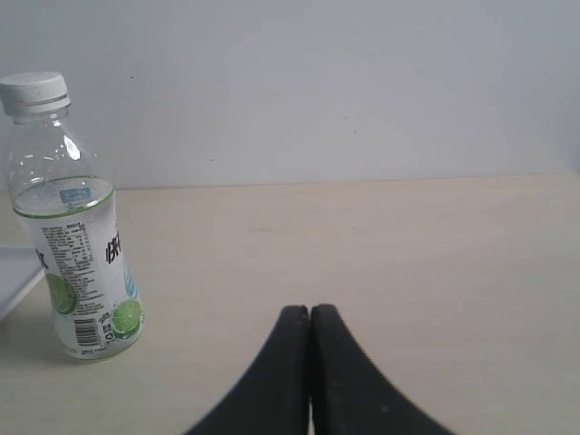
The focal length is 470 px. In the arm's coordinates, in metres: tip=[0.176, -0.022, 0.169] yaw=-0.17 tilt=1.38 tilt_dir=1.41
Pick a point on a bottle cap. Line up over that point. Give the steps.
Bottle cap: at (34, 92)
Where the gripper would land: below the picture
Error right in the picture ≈ -0.166 m
Error up in the picture ≈ 0.203 m
Picture right, in the arm's axes = (cos(yaw), sin(yaw)) = (cos(-0.17), sin(-0.17)) = (0.986, -0.169)
Picture up, in the arm's axes = (-sin(yaw), cos(yaw)) = (0.169, 0.986)
Move = error right × picture right + error up × picture up = -0.166 × (0.986, -0.169) + 0.203 × (0.169, 0.986) = (-0.129, 0.228) m
New position = tip + move = (0.176, -0.022) + (-0.129, 0.228) = (0.047, 0.206) m
Length of the move = √((-0.129)² + 0.228²) = 0.262 m
Lined up before the move (within 0.02 m)? 0.262 ≥ 0.02, so no
